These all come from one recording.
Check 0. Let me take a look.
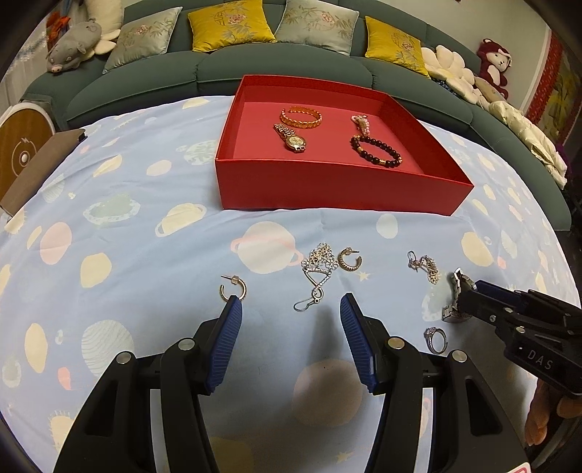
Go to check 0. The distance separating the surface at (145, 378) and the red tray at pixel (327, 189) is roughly 160mm.
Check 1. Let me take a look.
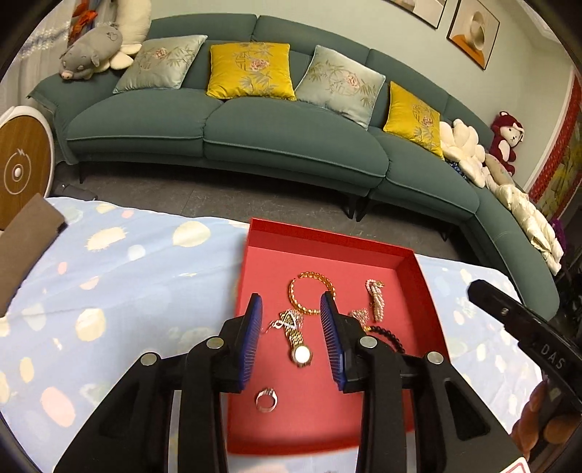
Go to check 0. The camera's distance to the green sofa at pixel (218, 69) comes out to 605mm.
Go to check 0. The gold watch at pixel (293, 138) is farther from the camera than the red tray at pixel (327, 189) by 65mm.
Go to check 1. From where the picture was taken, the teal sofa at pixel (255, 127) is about 677mm away.
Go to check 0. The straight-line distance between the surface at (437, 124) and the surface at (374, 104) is 862mm.
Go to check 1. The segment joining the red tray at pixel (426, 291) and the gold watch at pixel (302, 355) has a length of 182mm.
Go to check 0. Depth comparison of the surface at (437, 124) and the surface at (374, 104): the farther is the surface at (437, 124).
